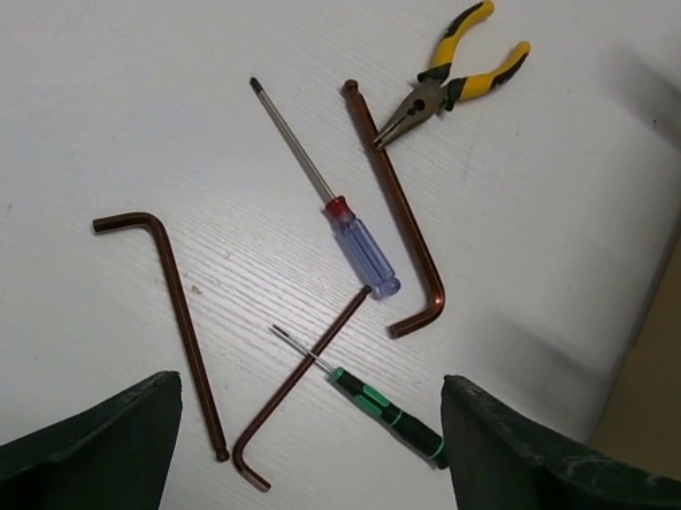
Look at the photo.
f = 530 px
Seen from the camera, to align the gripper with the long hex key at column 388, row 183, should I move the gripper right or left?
right

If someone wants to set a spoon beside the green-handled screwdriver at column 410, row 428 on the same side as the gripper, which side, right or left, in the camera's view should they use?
left

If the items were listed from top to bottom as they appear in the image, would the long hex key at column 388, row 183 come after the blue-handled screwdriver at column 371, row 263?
no

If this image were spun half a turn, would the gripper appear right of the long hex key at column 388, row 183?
yes

